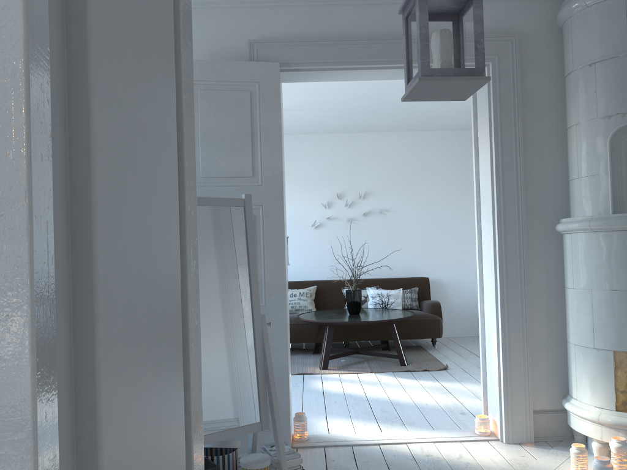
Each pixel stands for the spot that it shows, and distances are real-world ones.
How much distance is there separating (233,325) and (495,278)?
66.9 inches

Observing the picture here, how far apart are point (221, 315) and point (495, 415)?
195cm

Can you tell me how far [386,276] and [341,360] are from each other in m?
1.72

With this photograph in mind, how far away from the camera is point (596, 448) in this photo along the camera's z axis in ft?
9.60

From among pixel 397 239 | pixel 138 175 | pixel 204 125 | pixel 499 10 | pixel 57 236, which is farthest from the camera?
pixel 397 239

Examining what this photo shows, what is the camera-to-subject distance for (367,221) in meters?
7.34

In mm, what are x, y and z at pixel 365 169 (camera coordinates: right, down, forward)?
(709, -1018, 7353)

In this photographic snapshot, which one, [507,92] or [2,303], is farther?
[507,92]

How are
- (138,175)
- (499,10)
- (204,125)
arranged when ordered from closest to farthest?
(138,175) < (204,125) < (499,10)

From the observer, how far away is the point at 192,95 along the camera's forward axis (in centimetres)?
60

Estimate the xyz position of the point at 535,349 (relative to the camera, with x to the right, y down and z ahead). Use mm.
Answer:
(1372, 648, 3355)

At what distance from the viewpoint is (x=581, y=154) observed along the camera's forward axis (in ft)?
9.96

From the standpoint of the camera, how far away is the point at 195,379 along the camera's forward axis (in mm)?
581

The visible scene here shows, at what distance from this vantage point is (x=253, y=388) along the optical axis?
2577mm

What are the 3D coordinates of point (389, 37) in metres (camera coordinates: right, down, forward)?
(0.46, -1.27, 3.32)

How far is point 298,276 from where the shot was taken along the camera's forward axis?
24.0ft

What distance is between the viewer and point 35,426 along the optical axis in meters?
0.24

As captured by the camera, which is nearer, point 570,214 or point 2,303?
point 2,303

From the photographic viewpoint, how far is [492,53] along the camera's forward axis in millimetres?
3327

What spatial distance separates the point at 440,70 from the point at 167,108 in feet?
4.46

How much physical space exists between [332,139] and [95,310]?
720 centimetres

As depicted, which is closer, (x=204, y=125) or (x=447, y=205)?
(x=204, y=125)

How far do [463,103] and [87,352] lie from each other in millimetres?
6253
